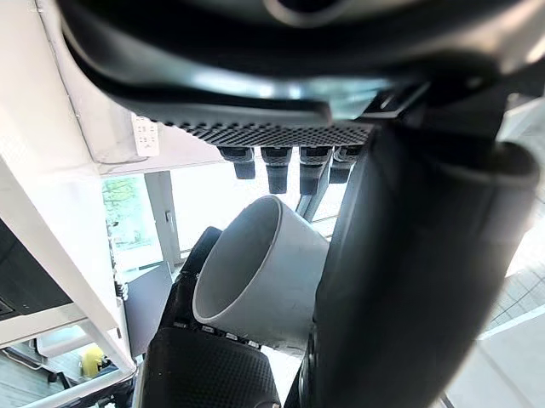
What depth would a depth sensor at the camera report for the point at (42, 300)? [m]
0.505

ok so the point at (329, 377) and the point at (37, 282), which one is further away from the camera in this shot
point at (37, 282)

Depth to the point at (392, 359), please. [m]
0.054

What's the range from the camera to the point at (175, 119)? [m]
0.057

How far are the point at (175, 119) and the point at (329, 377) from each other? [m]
0.073

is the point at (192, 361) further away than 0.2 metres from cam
No.

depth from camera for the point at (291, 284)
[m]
0.131

